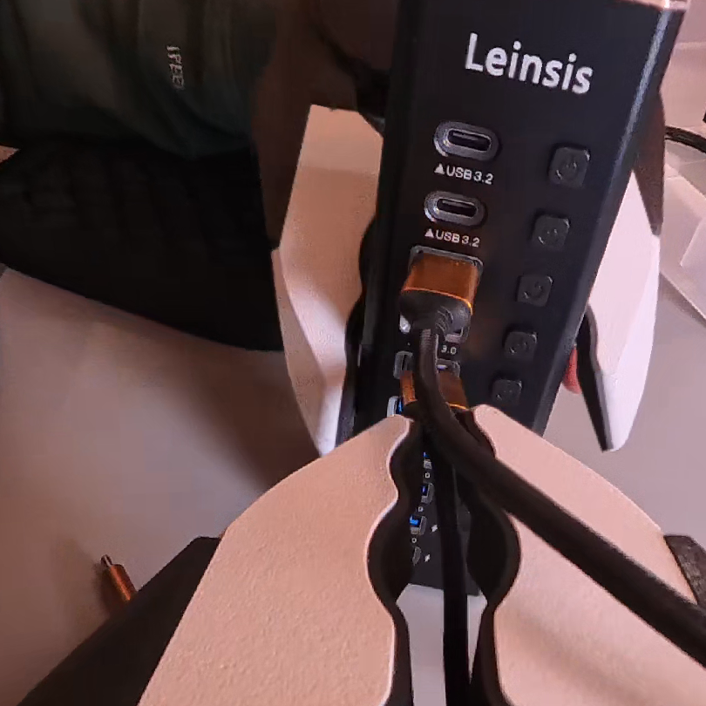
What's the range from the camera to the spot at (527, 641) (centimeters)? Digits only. 7.3
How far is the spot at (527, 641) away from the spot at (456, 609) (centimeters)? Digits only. 5.9
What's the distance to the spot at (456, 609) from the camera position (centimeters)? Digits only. 12.9
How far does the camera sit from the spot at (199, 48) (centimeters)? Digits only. 31.1
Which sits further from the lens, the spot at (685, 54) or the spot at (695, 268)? spot at (685, 54)
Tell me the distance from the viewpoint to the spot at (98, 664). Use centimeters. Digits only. 7.6
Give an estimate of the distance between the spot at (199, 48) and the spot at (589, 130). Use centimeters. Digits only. 22.2
